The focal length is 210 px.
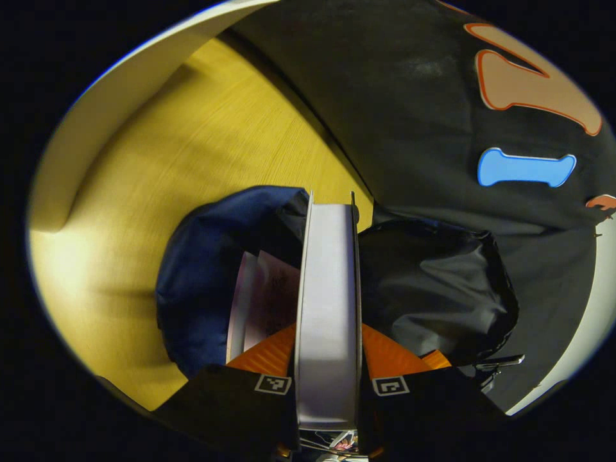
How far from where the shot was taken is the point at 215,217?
0.192 metres

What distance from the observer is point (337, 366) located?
0.279 feet

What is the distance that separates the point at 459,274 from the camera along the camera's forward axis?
0.163 m

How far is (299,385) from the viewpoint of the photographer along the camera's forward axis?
0.260 feet

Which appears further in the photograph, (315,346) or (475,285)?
(475,285)

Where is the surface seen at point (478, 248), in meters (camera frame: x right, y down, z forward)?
(0.179, 0.020, 0.161)

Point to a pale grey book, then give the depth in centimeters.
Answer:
(327,301), 11.0 centimeters

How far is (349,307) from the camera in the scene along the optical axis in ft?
0.348

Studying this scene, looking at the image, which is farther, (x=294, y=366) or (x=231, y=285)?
(x=231, y=285)

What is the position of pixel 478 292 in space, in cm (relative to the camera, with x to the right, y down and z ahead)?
(17.2, 7.2, 14.8)

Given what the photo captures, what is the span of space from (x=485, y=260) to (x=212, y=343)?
303 mm

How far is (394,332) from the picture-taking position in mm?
164

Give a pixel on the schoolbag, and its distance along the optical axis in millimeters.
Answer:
[203, 276], 182 millimeters

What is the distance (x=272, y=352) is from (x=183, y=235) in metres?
0.142

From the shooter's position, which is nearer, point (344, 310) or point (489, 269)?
point (344, 310)

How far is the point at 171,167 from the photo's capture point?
160 millimetres

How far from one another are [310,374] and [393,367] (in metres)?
0.043

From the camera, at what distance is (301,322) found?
105 mm

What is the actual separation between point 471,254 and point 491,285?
47 millimetres
